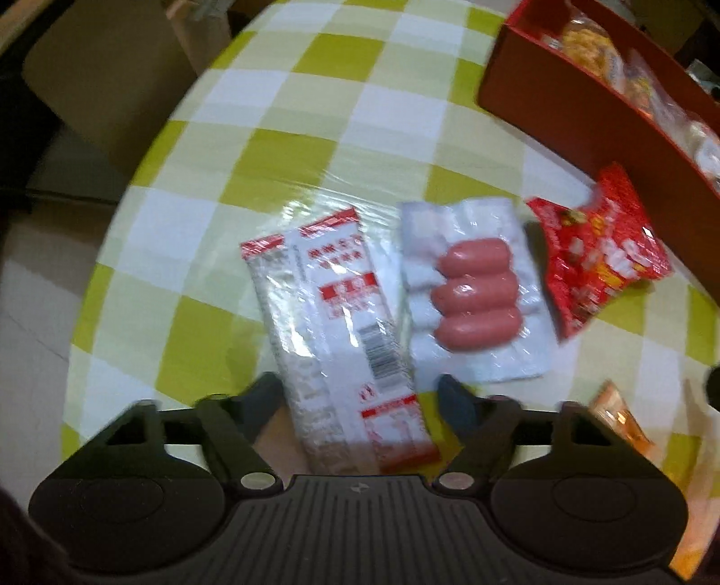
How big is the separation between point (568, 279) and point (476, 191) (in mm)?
69

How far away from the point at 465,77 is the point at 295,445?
25.2cm

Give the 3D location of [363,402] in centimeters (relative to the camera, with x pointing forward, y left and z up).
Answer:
(15.0, -0.3, -4.5)

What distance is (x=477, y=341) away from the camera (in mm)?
146

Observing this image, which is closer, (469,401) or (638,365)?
(469,401)

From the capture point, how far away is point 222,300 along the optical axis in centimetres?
16.0

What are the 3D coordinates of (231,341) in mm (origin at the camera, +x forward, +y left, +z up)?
(156, 62, -19)

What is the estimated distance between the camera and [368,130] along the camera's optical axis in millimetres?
177

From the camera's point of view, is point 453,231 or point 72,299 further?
point 72,299

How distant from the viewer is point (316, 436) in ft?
0.483

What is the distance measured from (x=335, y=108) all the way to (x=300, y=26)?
0.111 meters

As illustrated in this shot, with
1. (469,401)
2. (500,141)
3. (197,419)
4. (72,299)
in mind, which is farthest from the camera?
(72,299)

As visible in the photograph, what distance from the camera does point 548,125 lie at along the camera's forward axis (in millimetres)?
162

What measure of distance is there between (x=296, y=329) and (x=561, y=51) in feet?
0.787

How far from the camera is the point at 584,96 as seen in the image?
12.6 centimetres

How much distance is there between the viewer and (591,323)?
15.7 centimetres

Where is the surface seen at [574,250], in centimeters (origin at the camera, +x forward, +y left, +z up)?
(14.3, -11.0, 2.7)

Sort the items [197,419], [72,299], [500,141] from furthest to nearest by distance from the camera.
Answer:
[72,299] > [500,141] > [197,419]

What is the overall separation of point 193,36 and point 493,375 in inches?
15.12

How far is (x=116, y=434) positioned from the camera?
66mm

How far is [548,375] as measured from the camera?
15.3 centimetres

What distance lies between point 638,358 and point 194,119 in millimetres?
327
